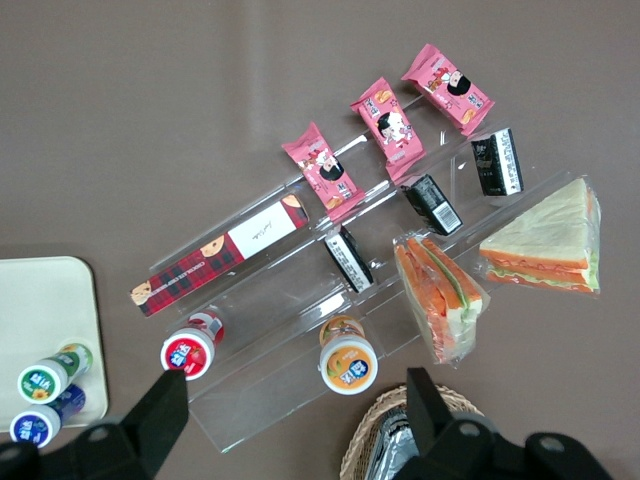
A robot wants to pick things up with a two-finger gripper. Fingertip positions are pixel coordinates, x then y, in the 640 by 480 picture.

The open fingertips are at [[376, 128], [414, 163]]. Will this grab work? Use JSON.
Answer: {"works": false, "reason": "finger_hits_object"}

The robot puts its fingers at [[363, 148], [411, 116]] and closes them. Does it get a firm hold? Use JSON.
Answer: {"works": true}

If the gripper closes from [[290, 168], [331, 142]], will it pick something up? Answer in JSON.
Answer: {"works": true}

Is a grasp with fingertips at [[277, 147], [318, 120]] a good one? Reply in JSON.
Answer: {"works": false, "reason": "off_balance"}

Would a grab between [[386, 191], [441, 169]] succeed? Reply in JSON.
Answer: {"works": true}

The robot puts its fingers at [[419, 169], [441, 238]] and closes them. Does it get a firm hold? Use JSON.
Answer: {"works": false, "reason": "blocked"}

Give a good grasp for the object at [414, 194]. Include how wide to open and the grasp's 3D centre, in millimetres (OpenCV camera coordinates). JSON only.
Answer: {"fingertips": [[397, 186], [462, 217]], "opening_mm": 88, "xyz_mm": [129, -47, 468]}

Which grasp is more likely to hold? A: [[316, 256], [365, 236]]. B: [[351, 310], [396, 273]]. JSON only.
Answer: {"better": "A", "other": "slips"}

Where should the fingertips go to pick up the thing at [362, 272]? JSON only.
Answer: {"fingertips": [[335, 283], [362, 230]]}

